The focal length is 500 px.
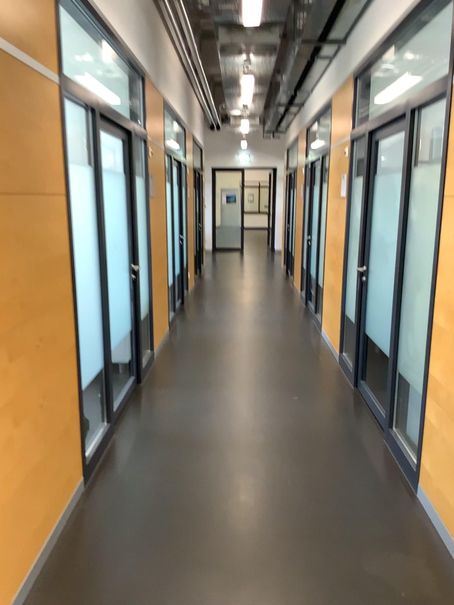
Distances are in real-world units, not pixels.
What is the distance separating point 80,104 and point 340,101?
9.30 ft

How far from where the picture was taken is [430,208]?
2717 mm

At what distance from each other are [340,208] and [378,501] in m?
2.86

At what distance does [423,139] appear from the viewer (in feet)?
9.32

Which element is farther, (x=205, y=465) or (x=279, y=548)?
(x=205, y=465)

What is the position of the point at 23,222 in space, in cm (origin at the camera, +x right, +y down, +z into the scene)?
(-78, -28, 194)

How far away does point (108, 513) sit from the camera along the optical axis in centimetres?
252

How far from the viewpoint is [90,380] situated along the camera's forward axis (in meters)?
3.94

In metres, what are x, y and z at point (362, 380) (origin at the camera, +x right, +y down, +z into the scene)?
(1.17, 0.73, 4.31)

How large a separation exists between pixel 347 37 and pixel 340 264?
203cm

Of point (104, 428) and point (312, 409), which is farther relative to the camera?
point (312, 409)

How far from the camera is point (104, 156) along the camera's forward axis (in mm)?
3314

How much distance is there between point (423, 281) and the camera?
2.82m

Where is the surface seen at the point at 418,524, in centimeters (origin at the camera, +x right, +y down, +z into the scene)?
(93, 111, 243)

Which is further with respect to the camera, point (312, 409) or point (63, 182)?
point (312, 409)

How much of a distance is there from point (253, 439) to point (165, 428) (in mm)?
617

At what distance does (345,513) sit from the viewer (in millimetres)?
2520

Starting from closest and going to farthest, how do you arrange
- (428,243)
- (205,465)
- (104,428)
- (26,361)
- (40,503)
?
1. (26,361)
2. (40,503)
3. (428,243)
4. (205,465)
5. (104,428)

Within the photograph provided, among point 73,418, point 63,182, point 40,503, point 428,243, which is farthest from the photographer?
point 428,243

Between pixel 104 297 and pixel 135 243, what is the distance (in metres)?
0.76

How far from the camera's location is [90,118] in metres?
2.96

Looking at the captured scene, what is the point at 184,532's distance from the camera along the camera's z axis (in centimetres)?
238

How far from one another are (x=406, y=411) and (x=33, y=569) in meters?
2.13
